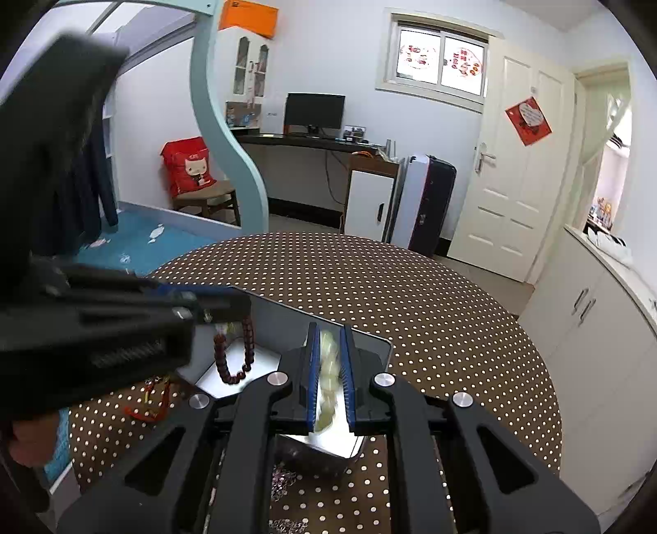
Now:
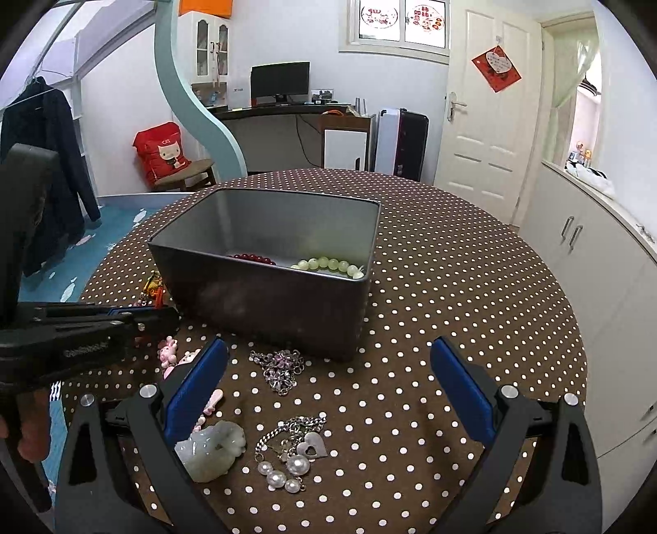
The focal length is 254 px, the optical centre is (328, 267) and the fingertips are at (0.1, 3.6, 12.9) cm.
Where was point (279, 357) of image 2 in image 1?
[274, 469]
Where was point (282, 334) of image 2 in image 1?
[278, 455]
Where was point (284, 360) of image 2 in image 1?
[279, 476]
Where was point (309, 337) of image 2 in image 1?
[304, 460]
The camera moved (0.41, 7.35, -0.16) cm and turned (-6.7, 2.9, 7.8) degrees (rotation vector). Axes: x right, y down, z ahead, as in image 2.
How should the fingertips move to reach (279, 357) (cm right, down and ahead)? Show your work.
Same point in image 1: (274, 469)
Lens distortion: too large to triangulate
Depth by eye ≈ 14.9 cm
Right of the camera ≈ -3.1 cm
Down from the camera ≈ 5.5 cm
Offset = (right, down, depth) - fingertips = (-3.1, 5.5, 14.9) - (0.1, 3.6, 12.9) = (-3.2, 1.9, 2.0) cm
Between the fingers? no
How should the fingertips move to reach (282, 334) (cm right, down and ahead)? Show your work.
Same point in image 1: (278, 455)
Lens distortion: too large to triangulate
Depth by eye ≈ 15.0 cm
Right of the camera ≈ -2.8 cm
Down from the camera ≈ 4.1 cm
Offset = (right, down, depth) - fingertips = (-2.8, 4.1, 15.0) - (0.1, 3.6, 12.9) = (-2.9, 0.5, 2.1) cm
Between the fingers? no
